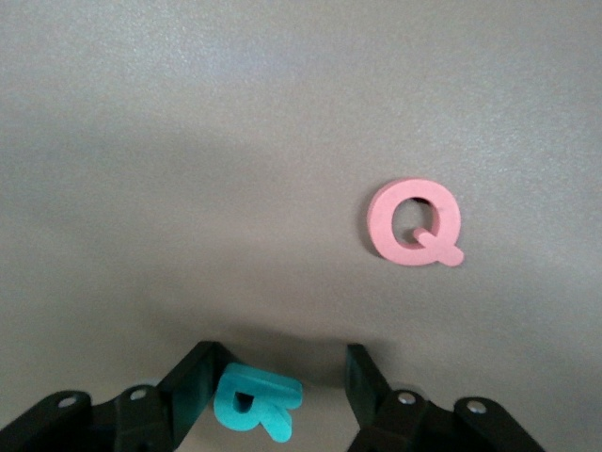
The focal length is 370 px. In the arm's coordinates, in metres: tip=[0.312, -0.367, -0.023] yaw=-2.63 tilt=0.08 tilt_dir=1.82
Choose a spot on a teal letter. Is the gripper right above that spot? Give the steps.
Teal letter: pixel (255, 402)
Going straight down, the gripper lands at: (281, 368)
Gap right in the image ≈ -0.009 m
Gap up in the image ≈ -0.002 m
Image right, in the arm's axes = (cos(yaw), sin(yaw)) = (cos(-2.63), sin(-2.63)) = (-0.872, -0.490)
Image up, in the arm's axes = (-sin(yaw), cos(yaw)) = (0.490, -0.872)
Move = gap right * image right + gap up * image up = -0.009 * (-0.872, -0.490) + (-0.002) * (0.490, -0.872) = (0.007, 0.006) m
New position = tip + move = (0.312, -0.367) + (0.007, 0.006) = (0.319, -0.361) m
Length of the move = sqrt(0.007^2 + 0.006^2) = 0.009 m
Lined up (within 0.02 m)? 0.009 < 0.02, so yes
